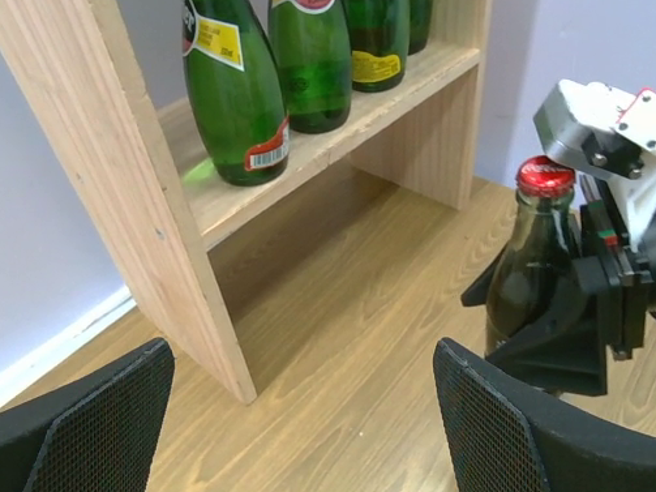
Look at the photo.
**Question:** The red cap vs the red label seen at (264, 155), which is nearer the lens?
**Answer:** It looks like the red cap is nearer.

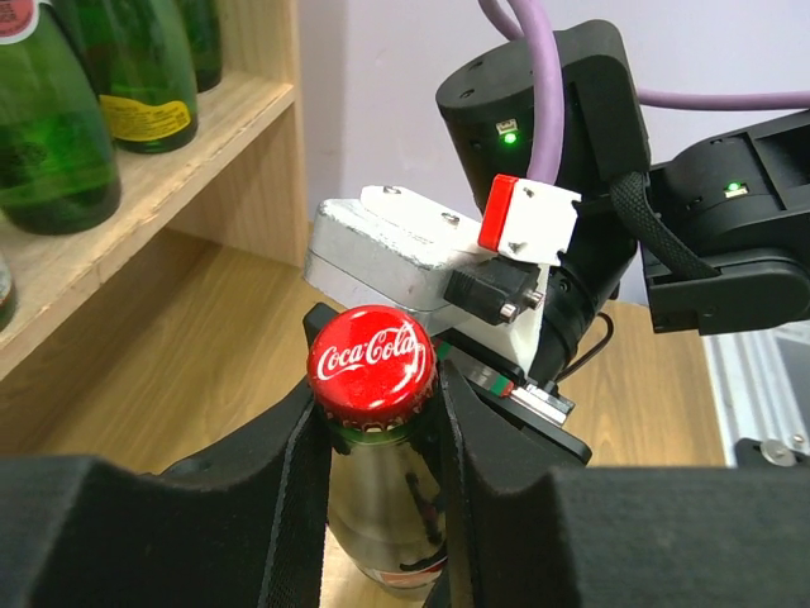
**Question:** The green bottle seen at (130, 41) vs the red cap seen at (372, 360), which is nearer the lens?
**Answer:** It looks like the red cap is nearer.

